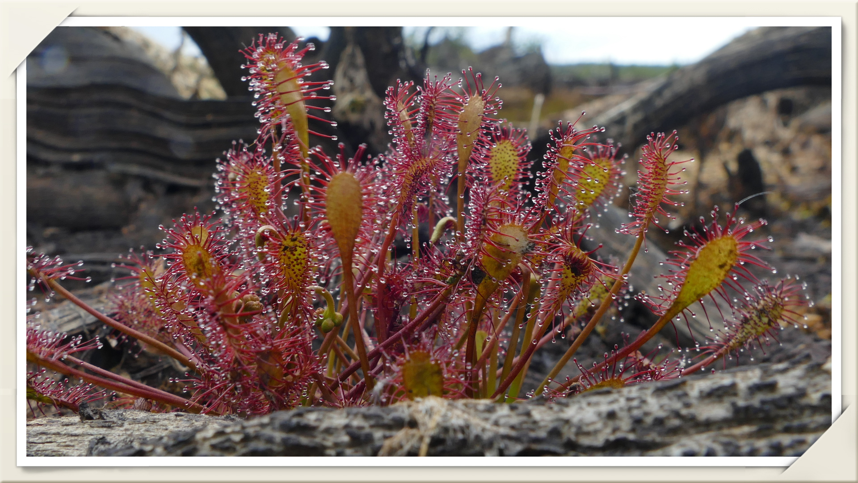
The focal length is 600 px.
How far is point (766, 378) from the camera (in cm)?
5.2
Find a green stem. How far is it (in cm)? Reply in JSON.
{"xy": [594, 317], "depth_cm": 6.1}
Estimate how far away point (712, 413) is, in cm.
5.1
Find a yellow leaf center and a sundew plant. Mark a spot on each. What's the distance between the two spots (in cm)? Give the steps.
Yellow leaf center: pixel (706, 272), depth ≈ 5.4 cm
Sundew plant: pixel (429, 299), depth ≈ 6.4 cm
Offset in the image plane ≈ 2.5 cm
Depth offset = 6.4 - 5.4 = 1.0 cm
Straight-line distance = √(offset in the image plane² + depth offset²) = √(2.5² + 1.0²) = 2.7 cm
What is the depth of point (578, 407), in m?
0.052
